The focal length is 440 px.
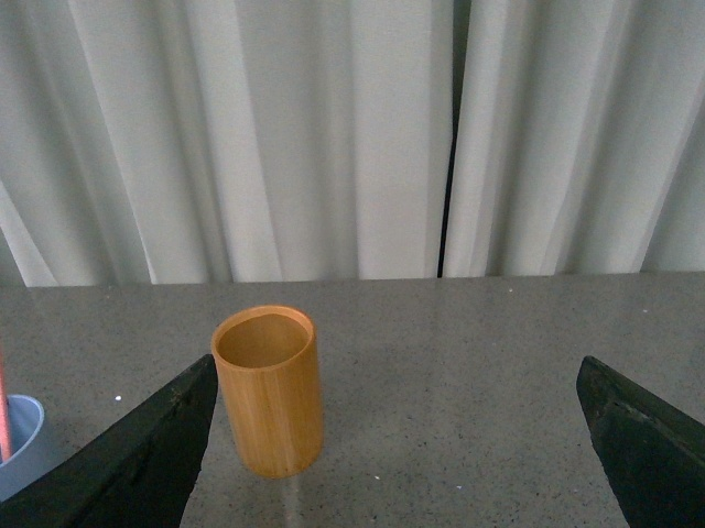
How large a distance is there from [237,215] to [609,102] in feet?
1.697

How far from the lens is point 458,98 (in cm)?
55.3

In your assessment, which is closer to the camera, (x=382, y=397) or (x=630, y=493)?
(x=630, y=493)

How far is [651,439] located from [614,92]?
24.40 inches

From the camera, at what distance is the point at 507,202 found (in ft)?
2.094

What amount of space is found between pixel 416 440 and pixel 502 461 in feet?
0.252

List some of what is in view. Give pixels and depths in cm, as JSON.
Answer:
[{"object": "holder", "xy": [268, 391], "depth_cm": 31.7}]

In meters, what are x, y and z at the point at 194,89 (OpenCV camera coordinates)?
(-0.202, -0.229, 0.554)

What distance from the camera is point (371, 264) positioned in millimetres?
656

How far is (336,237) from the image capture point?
0.666 metres

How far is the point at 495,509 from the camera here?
0.348 m

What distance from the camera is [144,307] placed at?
1.968ft

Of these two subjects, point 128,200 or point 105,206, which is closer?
point 128,200

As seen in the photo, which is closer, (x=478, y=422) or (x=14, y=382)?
(x=478, y=422)

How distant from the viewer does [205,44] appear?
502mm

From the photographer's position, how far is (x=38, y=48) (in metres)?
0.530

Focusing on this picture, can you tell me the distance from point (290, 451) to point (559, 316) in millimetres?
395

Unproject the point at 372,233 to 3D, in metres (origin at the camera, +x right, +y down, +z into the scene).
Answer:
(0.028, -0.051, 0.627)
